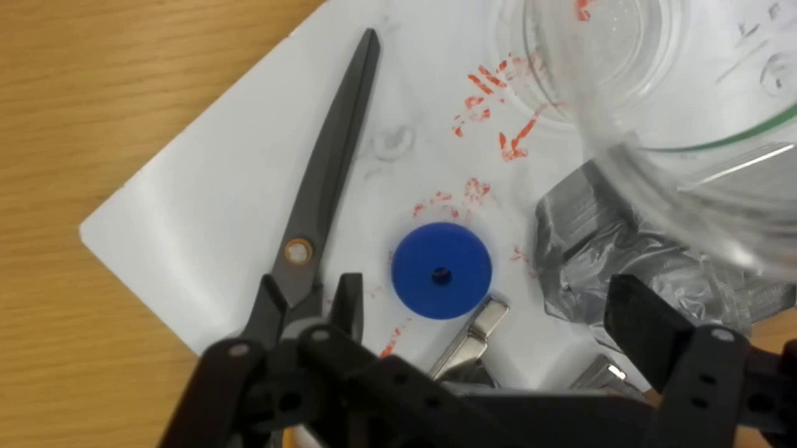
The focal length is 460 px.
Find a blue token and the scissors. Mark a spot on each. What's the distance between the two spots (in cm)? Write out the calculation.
Blue token: at (441, 269), depth ≈ 17.4 cm
Scissors: at (289, 299), depth ≈ 17.5 cm
Gap in the image plane ≈ 5.9 cm
Depth gap = 17.5 - 17.4 = 0.1 cm
Distance = √(gap in the image plane² + depth gap²) = √(5.9² + 0.1²) = 5.9 cm
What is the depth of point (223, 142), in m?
0.167
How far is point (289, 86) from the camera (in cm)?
16.2
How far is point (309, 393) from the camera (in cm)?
11.4
